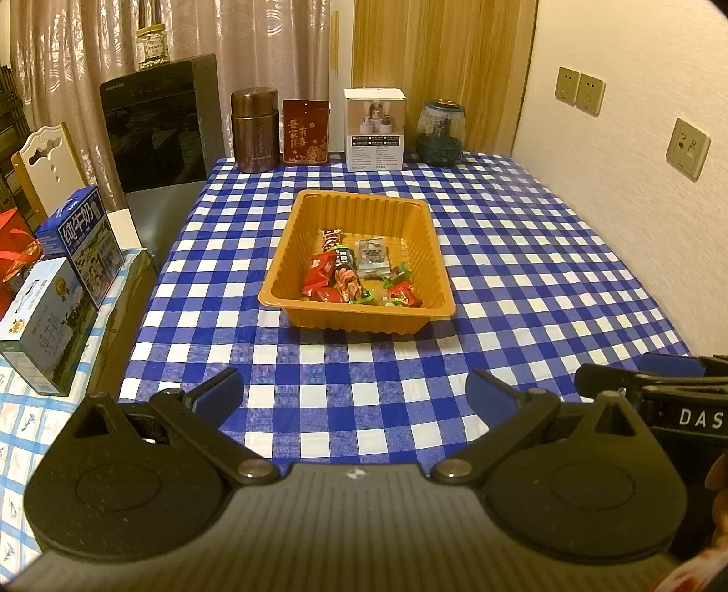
Work out how far the surface at (614, 449) is from the camera's viewpoint. Report lengths in cm.
5.3 cm
how far is it the surface at (287, 339) to the surface at (366, 345)
Report lengths in cm.
9.4 cm
Estimate how far from the lens the surface at (205, 267) is. Report lengths in cm.
49.1 cm
Checking: how far is the surface at (314, 80) from my camera right now in cm?
145.4 cm
What's the 3D distance the surface at (235, 266) to the surface at (205, 267) in cm?
4.8 cm
Which lies at the greater depth: the surface at (287, 339) or the surface at (70, 258)?
the surface at (70, 258)
Depth-wise, how much farther is the surface at (235, 266) than the surface at (366, 345) in cm?
9.7 cm
